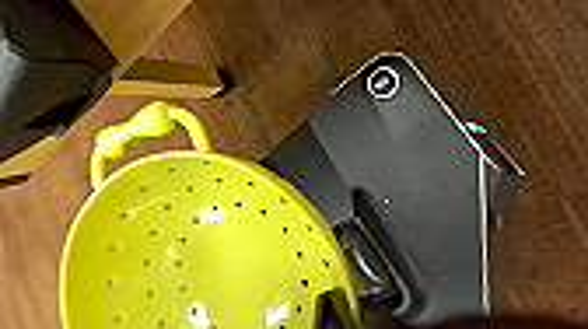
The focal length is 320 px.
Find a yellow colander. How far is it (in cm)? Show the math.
Location: (201, 253)
Edge pixels: (78, 215), (320, 215)
Apparent span = 320 − 78 = 242 px
True span ≈ 11.2 cm
Depth = focal length × true span / apparent span = 320 × 11.2 / 242 = 14.8 cm
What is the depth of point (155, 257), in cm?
16.1
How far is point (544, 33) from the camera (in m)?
0.66
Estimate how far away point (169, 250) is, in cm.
16.3
